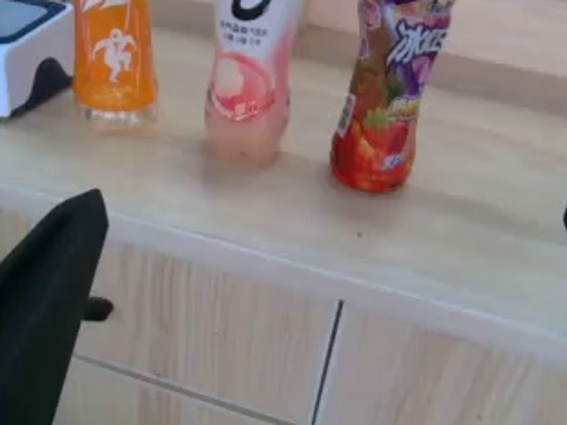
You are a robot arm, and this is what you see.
Prompt: Please determine whether point (61,232) is closer to the camera than the pink drink bottle seen at (259,22).
a) Yes
b) No
Response: a) Yes

Prompt: closer to camera: point (467,97) or point (243,121)?
a) point (243,121)
b) point (467,97)
Response: a) point (243,121)

Prompt: If I drew a straight line from the pink drink bottle seen at (259,22) to point (217,424), how long would it be?
a) 18.1 cm
b) 52.6 cm
c) 30.8 cm
Response: c) 30.8 cm

Prompt: I want to know how far point (241,128) is from the camera.
a) 29.0 cm
b) 44.0 cm
Response: b) 44.0 cm

Prompt: Could you figure out which of point (188,290) and point (217,424) is farther away?
a) point (217,424)
b) point (188,290)
Response: a) point (217,424)

